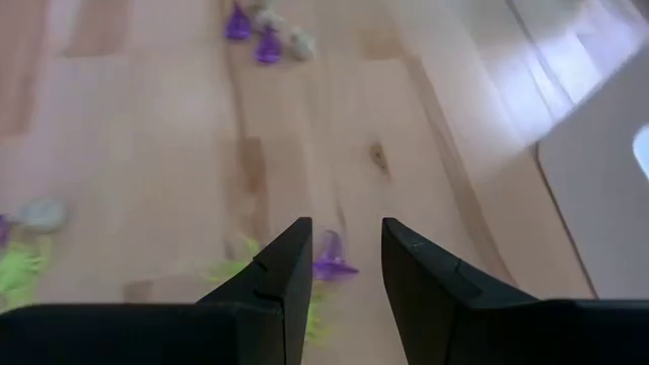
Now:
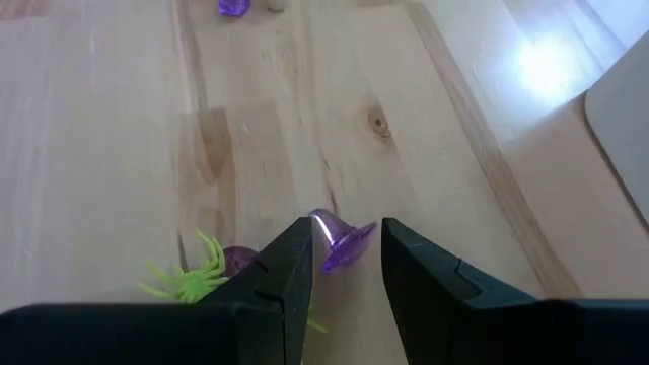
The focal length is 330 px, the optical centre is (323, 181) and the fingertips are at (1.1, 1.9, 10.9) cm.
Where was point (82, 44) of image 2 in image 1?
[148, 78]
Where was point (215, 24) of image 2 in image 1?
[253, 68]
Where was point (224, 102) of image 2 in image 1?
[259, 133]
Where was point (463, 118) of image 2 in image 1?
[443, 154]
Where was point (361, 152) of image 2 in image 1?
[364, 179]
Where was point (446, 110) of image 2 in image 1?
[431, 147]
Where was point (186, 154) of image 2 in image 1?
[229, 174]
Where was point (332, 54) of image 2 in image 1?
[344, 97]
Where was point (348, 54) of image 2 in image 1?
[357, 97]
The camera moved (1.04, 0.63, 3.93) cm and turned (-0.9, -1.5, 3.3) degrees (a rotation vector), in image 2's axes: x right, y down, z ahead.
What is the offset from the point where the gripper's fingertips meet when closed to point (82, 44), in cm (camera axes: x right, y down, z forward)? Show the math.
Match in image 1: (148, 78)
Lens distortion: small
Without the rotation = (148, 78) rotated by (0.9, 1.5, -3.3) degrees = (152, 84)
Parallax in x = 152 - 82 = 70 px
Pixels from centre = 152 - 323 = -171 px
Depth = (focal length × move right - pixels from centre × move ahead) / parallax = (330 × 1.04 - (-171) × 3.93) / 70 = (343.2 - (-672.03)) / 70 = 1015.23 / 70 = 14.5 cm
Right of the camera ≈ -10.7 cm
Down from the camera ≈ -6.2 cm
From the fingertips = (right, down, depth) - fingertips = (-10.7, -6.2, 14.5) - (1.1, 1.9, 10.9) = (-11.8, -8.1, 3.6) cm
Is that point where the fingertips would close? no
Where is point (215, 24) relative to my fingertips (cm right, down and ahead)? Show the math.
Match in image 1: (253, 68)
Lens distortion: small
Without the rotation = (253, 68) rotated by (0.9, 1.5, -3.3) degrees = (255, 67)
Parallax in y = 67 - 24 = 43 px
Pixels from centre = 67 - 181 = -114 px
Depth = (focal length × move down - pixels from centre × move ahead) / parallax = (330 × 0.63 - (-114) × 3.93) / 43 = (207.9 - (-448.02)) / 43 = 655.92 / 43 = 15.3 cm
Right of the camera = (x - centre x) × depth / focal length = (215 - 323) × 15.3 / 330 = -5.0 cm
Down from the camera = (y - centre y) × depth / focal length = (24 - 181) × 15.3 / 330 = -7.3 cm
From the fingertips = (right, down, depth) - fingertips = (-5.0, -7.3, 15.3) - (1.1, 1.9, 10.9) = (-6.1, -9.2, 4.4) cm
Is that point where the fingertips would close? no
